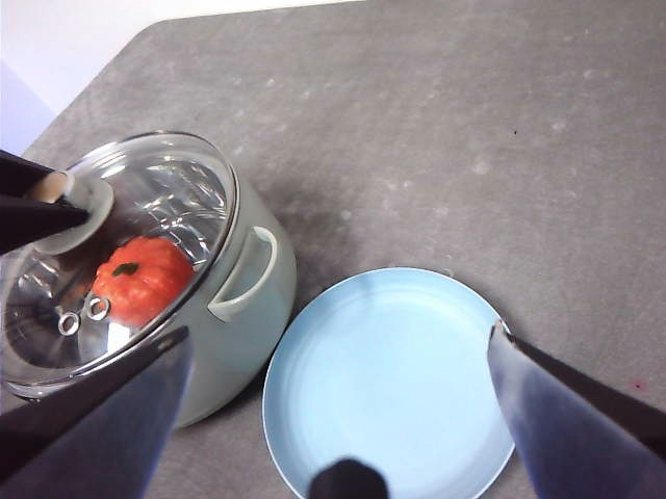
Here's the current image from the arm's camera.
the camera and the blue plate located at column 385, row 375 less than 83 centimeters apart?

yes

